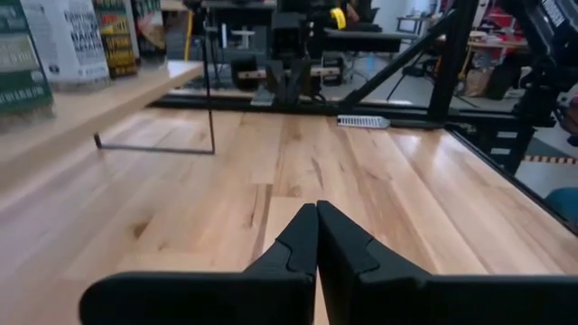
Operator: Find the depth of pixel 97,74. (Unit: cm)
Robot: 26.4 cm or so.
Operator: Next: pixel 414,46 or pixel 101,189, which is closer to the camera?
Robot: That would be pixel 101,189.
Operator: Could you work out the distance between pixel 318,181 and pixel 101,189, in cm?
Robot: Around 29.8 cm.
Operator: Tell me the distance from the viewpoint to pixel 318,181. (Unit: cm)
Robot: Roughly 43.4 cm from the viewpoint.
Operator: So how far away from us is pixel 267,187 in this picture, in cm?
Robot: I'd estimate 41.2 cm.
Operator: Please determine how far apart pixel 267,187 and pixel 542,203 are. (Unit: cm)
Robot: Somewhere around 38.1 cm.
